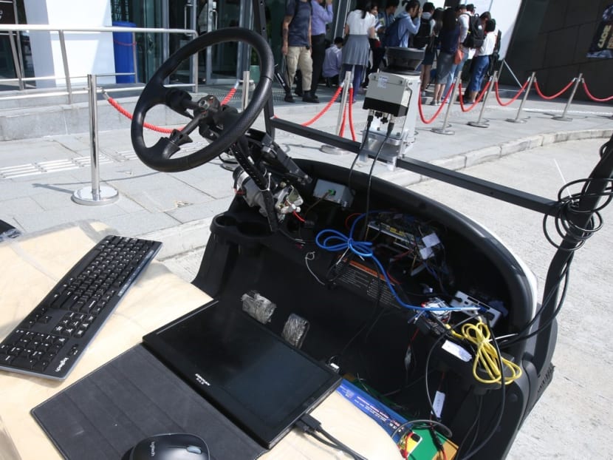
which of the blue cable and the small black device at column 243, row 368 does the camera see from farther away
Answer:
Farther: the blue cable
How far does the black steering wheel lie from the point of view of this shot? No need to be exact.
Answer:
It's about 105 centimeters away.
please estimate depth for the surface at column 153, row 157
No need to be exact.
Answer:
It's about 106 centimeters away.
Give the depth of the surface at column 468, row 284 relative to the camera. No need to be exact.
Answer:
Estimated at 111 centimeters.
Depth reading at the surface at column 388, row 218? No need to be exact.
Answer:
Somewhere near 116 centimeters.
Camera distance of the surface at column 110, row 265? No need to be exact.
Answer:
Roughly 109 centimeters from the viewpoint.
